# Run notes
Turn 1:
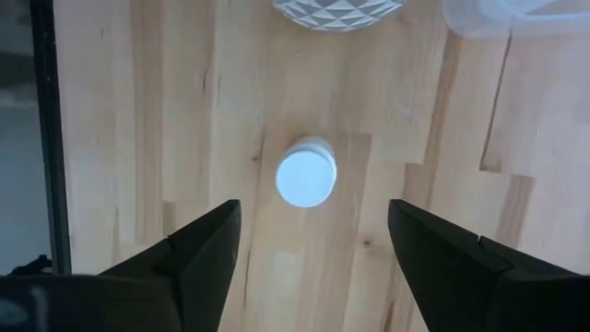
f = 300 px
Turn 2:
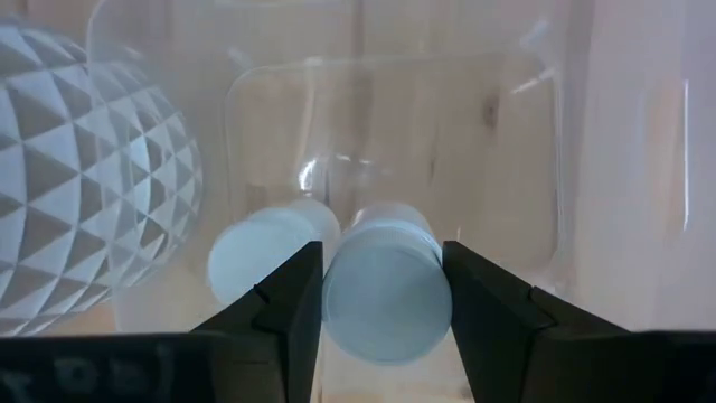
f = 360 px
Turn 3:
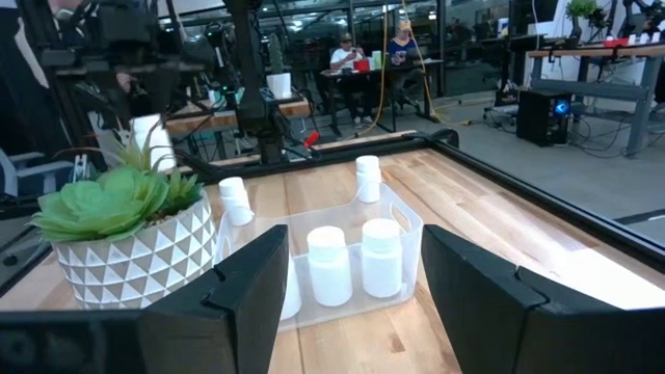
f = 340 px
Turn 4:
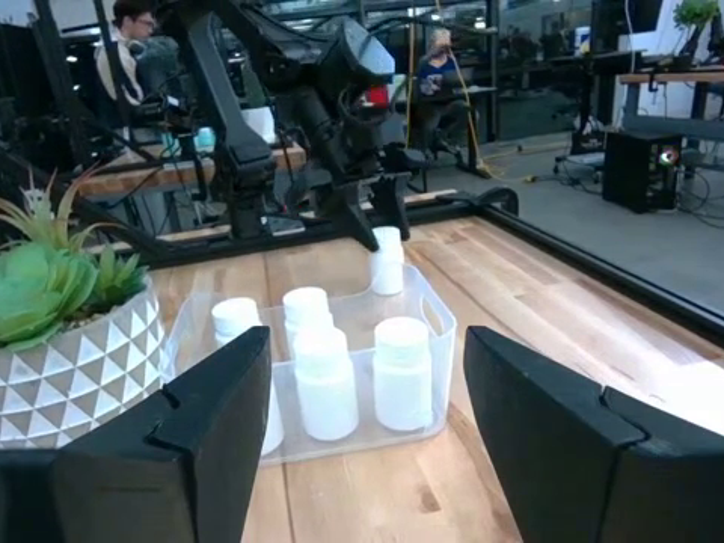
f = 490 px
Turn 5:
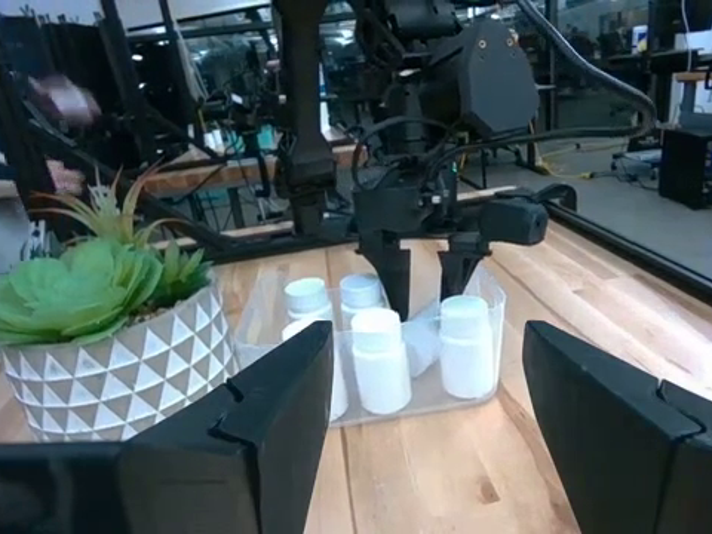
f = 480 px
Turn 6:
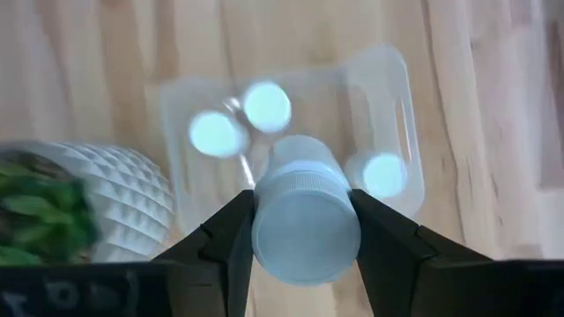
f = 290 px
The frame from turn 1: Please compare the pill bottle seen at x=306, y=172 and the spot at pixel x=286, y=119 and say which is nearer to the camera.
pill bottle seen at x=306, y=172
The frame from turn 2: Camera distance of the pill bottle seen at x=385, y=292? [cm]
9.7
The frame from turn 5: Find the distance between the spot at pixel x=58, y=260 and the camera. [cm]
31.5
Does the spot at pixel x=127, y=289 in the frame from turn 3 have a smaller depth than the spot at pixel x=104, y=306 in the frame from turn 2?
no
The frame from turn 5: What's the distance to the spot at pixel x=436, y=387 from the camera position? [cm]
35.7
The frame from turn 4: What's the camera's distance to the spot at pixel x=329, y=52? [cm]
51.9
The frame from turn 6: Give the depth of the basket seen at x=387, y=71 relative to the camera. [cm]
30.6
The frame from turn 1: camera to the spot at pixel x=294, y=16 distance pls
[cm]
20.0
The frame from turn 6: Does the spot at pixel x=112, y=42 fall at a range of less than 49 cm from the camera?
yes
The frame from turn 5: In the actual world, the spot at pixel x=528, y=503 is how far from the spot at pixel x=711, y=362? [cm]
21.4
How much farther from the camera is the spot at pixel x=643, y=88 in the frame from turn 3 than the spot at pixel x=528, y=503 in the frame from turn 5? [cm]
231.2
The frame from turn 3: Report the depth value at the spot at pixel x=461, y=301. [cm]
8.0
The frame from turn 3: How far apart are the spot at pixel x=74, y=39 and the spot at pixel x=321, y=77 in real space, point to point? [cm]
415.7
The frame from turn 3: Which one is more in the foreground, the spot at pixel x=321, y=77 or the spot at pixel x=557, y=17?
spot at pixel x=557, y=17
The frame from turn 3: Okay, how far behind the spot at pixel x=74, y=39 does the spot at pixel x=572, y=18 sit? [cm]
273.4
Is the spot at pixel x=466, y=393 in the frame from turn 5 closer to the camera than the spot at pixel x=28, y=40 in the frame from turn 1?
no
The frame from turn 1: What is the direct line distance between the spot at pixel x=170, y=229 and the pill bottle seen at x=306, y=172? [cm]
16.7
